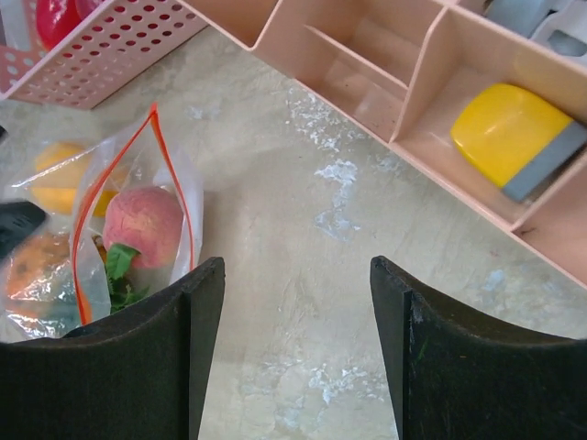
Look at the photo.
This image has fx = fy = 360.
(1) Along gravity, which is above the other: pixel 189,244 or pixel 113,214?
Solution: Pixel 113,214 is higher.
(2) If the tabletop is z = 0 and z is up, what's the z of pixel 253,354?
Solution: It's 0.0 centimetres up.
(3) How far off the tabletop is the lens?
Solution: It's 25.1 centimetres up.
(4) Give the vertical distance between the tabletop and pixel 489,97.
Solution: It's 4.7 centimetres up.
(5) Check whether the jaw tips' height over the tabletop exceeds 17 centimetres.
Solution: no
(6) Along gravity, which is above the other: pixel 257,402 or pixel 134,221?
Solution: It's pixel 134,221.
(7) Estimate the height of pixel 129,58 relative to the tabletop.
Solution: It's 2.8 centimetres up.
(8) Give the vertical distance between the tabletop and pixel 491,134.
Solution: It's 4.7 centimetres up.
